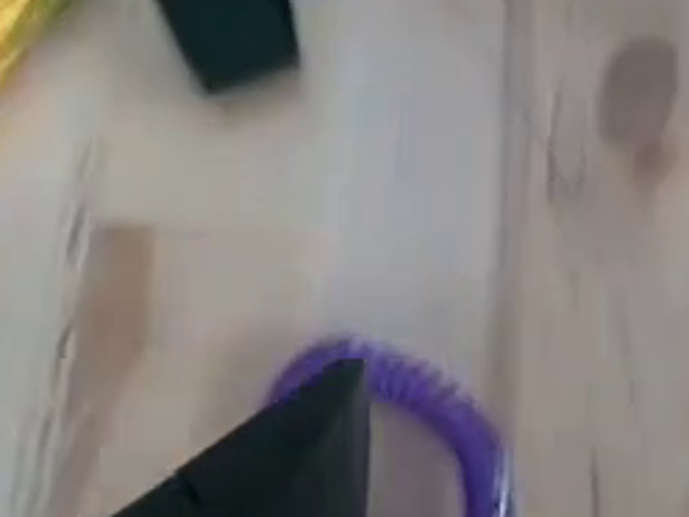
Tell me the distance from the viewpoint to the spot at pixel x=109, y=107. (Unit: mm)
Answer: 196 mm
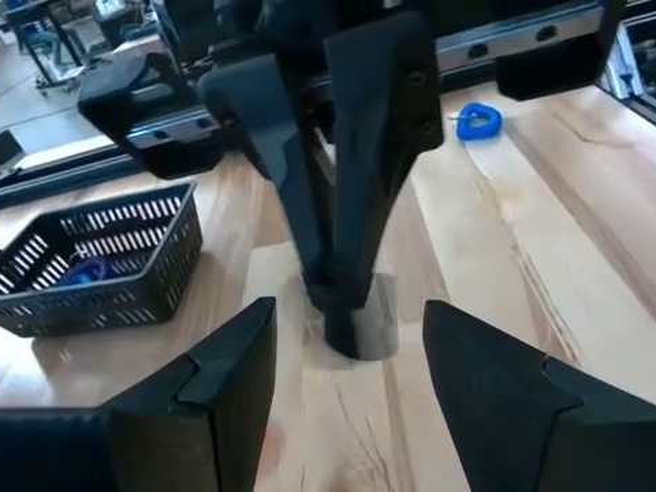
Tell me the distance from the viewpoint to the spot at pixel x=652, y=45. (Unit: mm)
Answer: 454 mm
